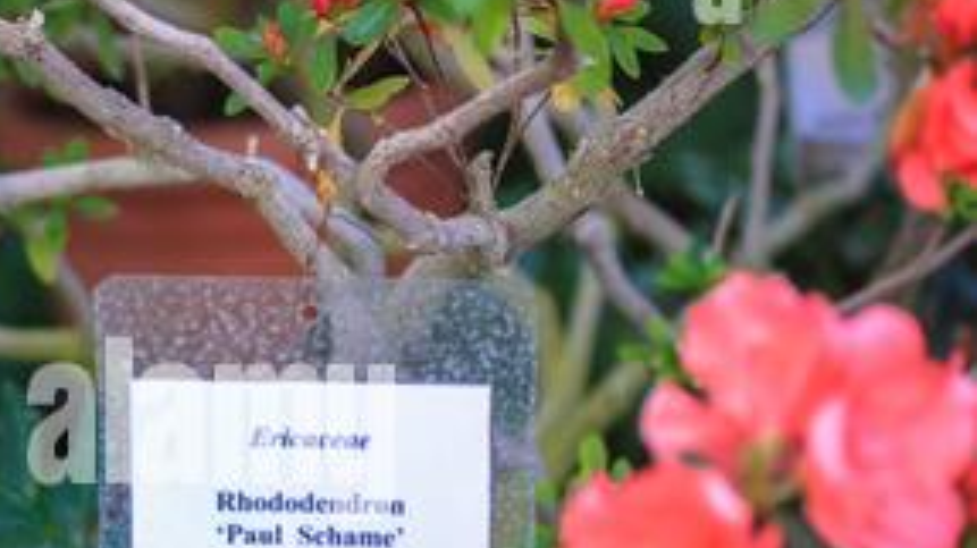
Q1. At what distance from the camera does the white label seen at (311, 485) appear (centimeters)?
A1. The white label seen at (311, 485) lies at roughly 77.0 centimeters from the camera.

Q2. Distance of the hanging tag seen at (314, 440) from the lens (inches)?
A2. The z-distance from the camera to the hanging tag seen at (314, 440) is 30.3 inches.

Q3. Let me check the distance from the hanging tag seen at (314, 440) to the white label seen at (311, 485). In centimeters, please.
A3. The hanging tag seen at (314, 440) and the white label seen at (311, 485) are 1.0 centimeters apart.

